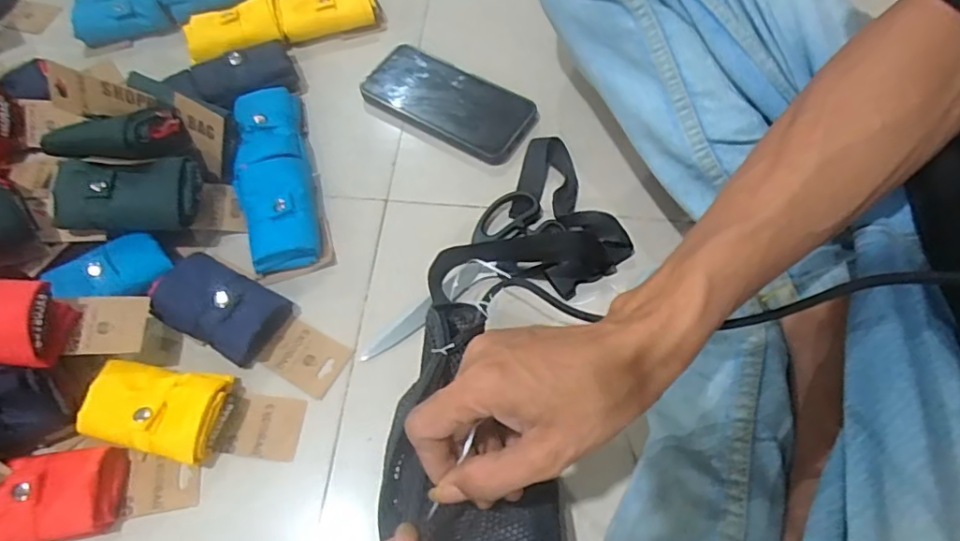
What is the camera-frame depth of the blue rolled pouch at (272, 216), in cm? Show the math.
Opposite edges: (267, 159), (295, 269)
True size across the view: about 9.6 cm
Size in the image = sqrt((295 - 267)^2 + (269 - 159)^2) = 114 px
Focal length: about 550 px
Distance = focal length * true size / size in the image = 550 * 9.6 / 114 = 46.3 cm
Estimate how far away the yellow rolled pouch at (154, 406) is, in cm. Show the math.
Opposite edges: (88, 388), (220, 423)
True size across the view: about 9.9 cm
Size in the image = sqrt((220 - 88)^2 + (423 - 388)^2) = 137 px
Distance = focal length * true size / size in the image = 550 * 9.9 / 137 = 39.7 cm
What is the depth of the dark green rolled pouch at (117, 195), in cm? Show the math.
Opposite edges: (51, 192), (201, 189)
True size across the view: about 12.1 cm
Size in the image = sqrt((201 - 51)^2 + (192 - 189)^2) = 150 px
Distance = focal length * true size / size in the image = 550 * 12.1 / 150 = 44.4 cm
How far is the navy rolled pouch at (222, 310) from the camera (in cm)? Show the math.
Opposite edges: (162, 275), (271, 338)
True size across the view: about 10.0 cm
Size in the image = sqrt((271 - 162)^2 + (338 - 275)^2) = 126 px
Distance = focal length * true size / size in the image = 550 * 10.0 / 126 = 43.7 cm
